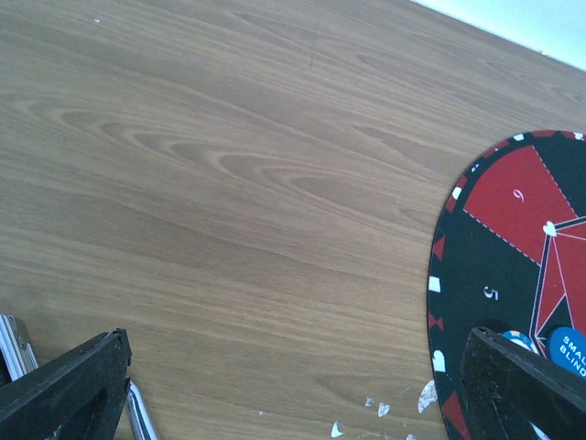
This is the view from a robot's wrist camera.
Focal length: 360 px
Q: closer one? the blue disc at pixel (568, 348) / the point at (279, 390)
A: point at (279, 390)
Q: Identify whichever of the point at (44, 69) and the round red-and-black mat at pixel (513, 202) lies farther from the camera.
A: round red-and-black mat at pixel (513, 202)
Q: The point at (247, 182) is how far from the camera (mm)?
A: 277
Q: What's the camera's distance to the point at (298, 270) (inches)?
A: 10.3
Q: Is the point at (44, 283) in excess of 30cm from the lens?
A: No
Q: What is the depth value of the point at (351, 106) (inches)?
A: 13.2
